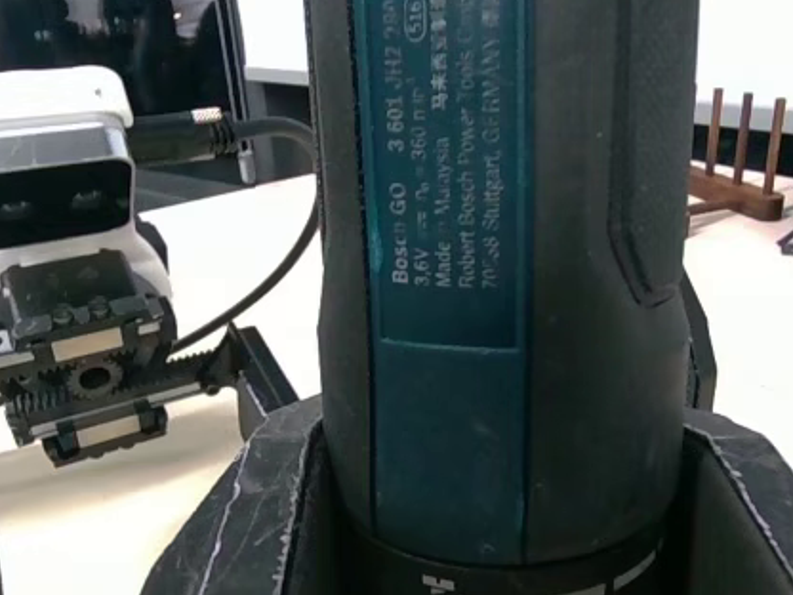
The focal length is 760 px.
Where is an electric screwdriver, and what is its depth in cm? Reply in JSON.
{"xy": [504, 25], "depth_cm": 5.9}
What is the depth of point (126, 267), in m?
0.229
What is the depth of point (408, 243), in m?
0.064
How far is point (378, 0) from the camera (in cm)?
6.1
